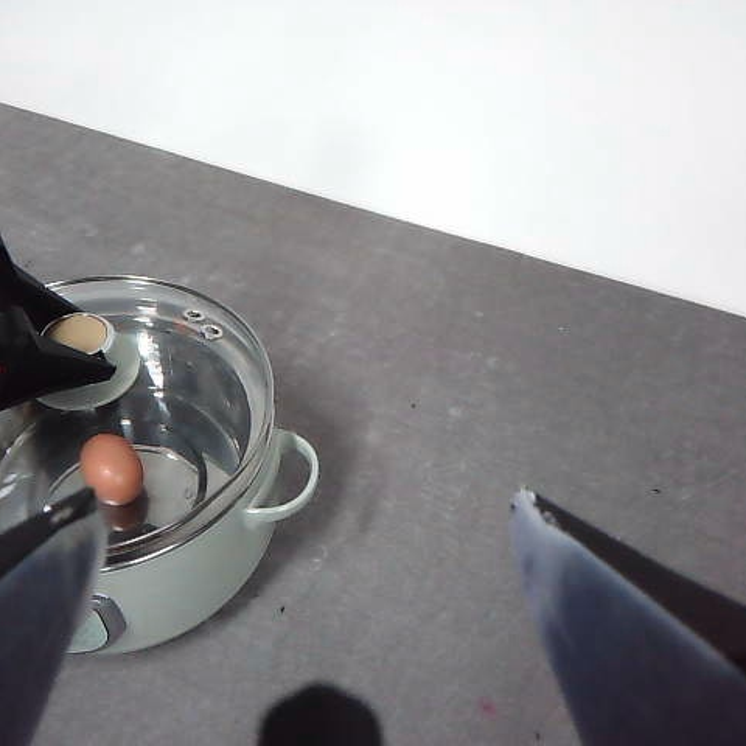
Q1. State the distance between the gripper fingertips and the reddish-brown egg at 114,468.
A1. 39.9 cm

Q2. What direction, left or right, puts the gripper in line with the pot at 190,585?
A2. left

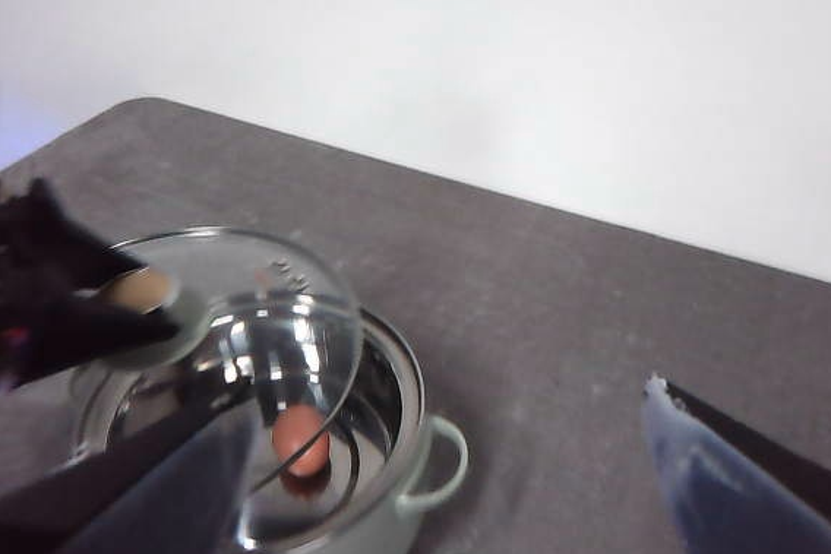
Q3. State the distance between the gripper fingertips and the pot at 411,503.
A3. 33.1 cm

